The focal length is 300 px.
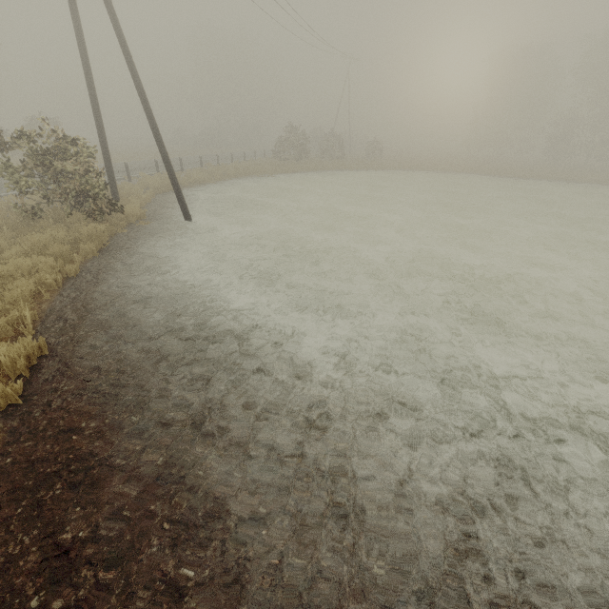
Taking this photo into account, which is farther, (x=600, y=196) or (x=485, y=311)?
(x=600, y=196)

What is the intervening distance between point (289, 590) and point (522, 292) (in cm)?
848

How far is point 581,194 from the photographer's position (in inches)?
888

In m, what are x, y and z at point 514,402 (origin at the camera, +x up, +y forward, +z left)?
(-1.45, 4.52, -3.11)

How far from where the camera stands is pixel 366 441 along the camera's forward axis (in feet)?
12.3

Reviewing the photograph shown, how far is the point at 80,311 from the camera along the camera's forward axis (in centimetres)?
598

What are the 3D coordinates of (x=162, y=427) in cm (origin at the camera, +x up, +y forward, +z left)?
(-152, 377, 176)

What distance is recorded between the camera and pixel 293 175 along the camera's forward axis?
85.3ft

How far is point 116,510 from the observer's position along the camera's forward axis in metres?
2.93

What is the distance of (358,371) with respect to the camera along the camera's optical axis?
4.89 m

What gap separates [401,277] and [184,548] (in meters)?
7.46

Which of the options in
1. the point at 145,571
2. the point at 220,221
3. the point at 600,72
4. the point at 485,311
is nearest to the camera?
the point at 145,571

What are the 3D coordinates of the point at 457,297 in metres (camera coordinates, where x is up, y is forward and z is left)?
(0.18, 7.55, -3.79)

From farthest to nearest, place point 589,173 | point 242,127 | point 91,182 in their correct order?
point 242,127 → point 589,173 → point 91,182

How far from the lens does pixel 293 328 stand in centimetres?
589

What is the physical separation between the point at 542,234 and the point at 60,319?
16877mm

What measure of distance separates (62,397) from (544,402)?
6875 mm

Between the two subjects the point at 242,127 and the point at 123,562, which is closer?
the point at 123,562

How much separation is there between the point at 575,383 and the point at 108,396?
7.15 metres

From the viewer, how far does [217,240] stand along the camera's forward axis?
408 inches

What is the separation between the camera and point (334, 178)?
85.0 ft

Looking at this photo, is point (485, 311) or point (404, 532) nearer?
point (404, 532)
